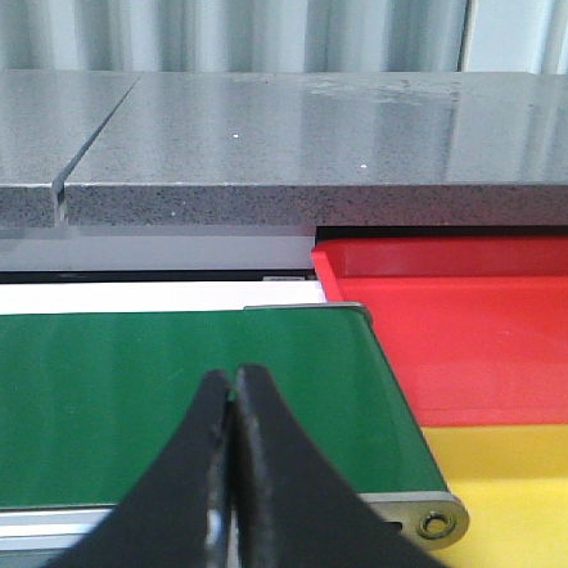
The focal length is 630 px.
Swinging the camera to the right, is the yellow tray located at (553, 494) lost from view later or earlier than the middle of the current shot? -> Later
Someone sees this photo reflected in a mirror. Which half, left or right, should they look at to find the part of the red tray located at (501, 330)? -> Left
If this photo were placed immediately to the right of another photo, would the yellow tray located at (553, 494) be closer to the join than to this photo's outer edge? -> No
